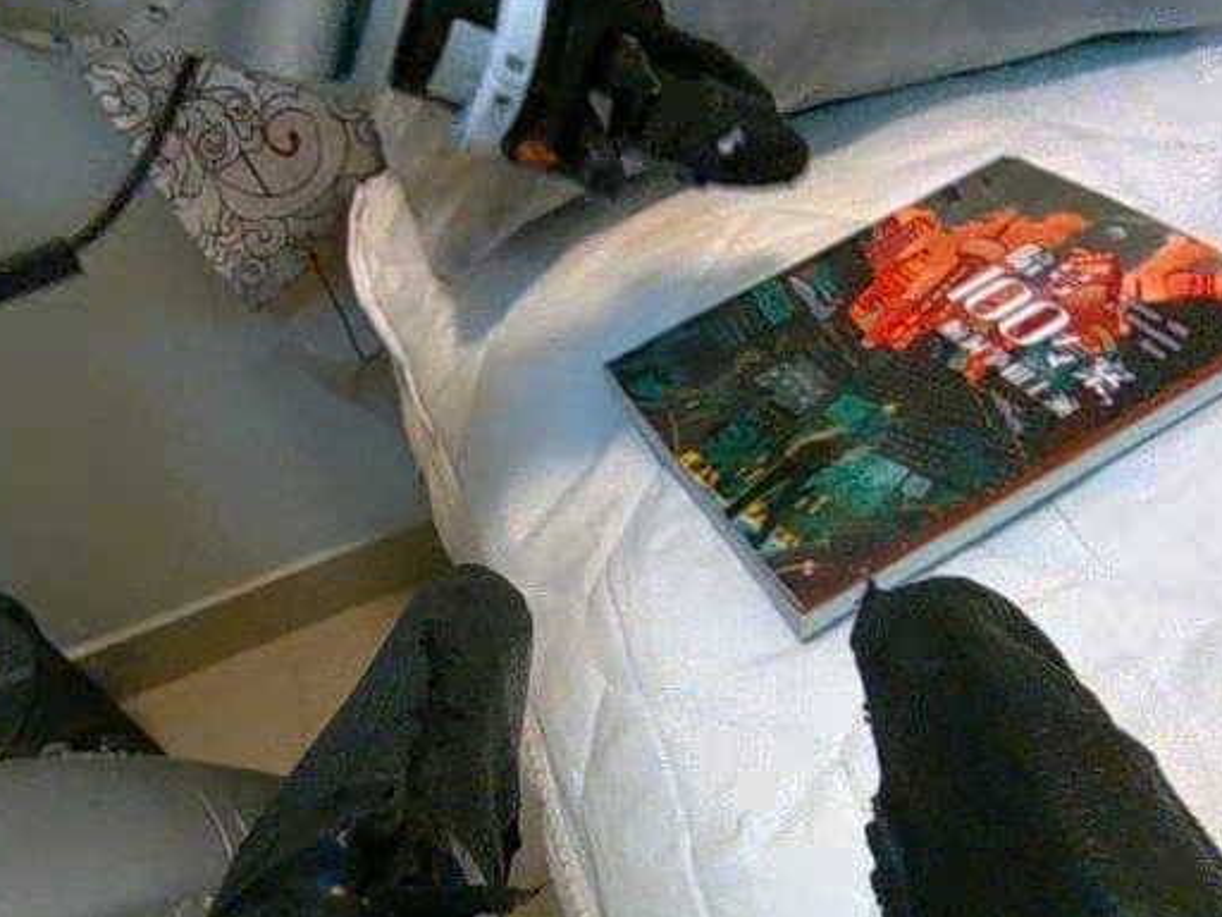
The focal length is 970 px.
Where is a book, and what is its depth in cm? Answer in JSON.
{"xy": [886, 399], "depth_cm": 34.4}
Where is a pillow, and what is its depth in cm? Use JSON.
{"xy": [826, 34], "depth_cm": 41.0}
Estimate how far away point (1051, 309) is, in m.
0.349
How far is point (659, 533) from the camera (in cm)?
35.4
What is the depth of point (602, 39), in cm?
28.1
